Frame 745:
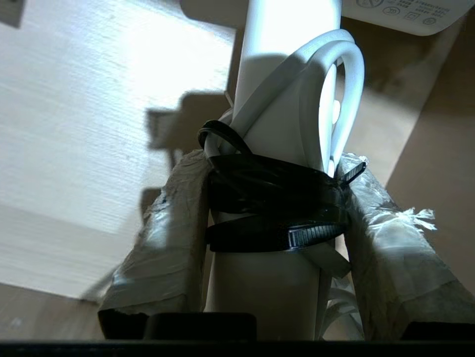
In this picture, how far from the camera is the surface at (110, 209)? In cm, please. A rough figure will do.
20 cm
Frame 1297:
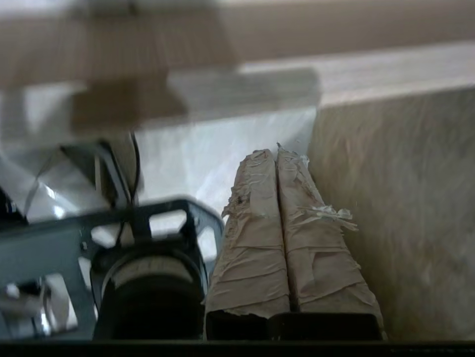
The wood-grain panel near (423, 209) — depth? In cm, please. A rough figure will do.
50 cm
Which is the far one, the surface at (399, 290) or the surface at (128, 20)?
the surface at (399, 290)
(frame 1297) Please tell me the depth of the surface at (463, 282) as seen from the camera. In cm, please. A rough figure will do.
45 cm
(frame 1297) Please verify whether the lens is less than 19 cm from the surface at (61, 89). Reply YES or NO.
YES
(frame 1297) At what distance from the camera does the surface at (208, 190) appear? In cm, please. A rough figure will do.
91 cm
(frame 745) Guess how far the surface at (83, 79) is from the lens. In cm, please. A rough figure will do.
18 cm
